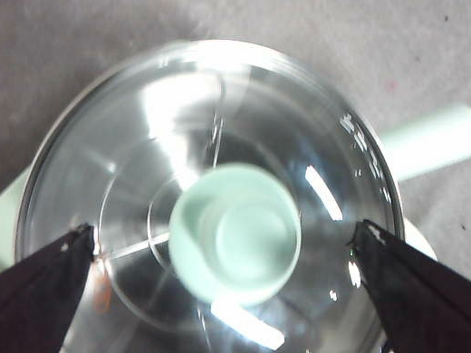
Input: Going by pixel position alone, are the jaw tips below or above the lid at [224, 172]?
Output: below
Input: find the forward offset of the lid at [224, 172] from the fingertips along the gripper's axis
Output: approximately 2.8 centimetres
